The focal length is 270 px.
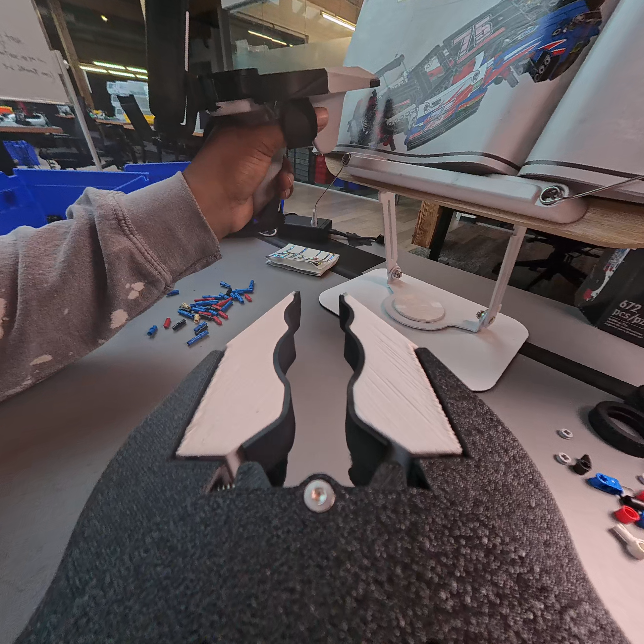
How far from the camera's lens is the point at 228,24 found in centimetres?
470.5

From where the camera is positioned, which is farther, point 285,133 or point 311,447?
point 285,133

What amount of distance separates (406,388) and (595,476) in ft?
0.696

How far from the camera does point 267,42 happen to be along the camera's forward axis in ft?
14.629

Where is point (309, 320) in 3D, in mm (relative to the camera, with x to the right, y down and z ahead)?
(-16, -1, 328)

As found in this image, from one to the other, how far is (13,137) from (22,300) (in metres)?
3.058

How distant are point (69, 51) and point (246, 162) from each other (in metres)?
7.690

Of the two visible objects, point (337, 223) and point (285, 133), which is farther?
point (337, 223)

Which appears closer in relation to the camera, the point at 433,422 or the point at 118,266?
the point at 433,422

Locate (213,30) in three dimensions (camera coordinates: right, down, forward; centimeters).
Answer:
(-200.0, -535.8, 496.4)

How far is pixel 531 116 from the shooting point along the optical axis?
0.170 m

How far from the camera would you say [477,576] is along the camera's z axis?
4.2 centimetres

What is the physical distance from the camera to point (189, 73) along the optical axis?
0.640 feet

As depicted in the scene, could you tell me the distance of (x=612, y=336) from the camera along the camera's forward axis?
0.334m

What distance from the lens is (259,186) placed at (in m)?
0.253

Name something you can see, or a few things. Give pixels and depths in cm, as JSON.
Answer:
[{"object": "grey table", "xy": [104, 383], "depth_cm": 23.5}]

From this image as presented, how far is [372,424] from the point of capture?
6.9 centimetres

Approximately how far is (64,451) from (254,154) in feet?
0.857
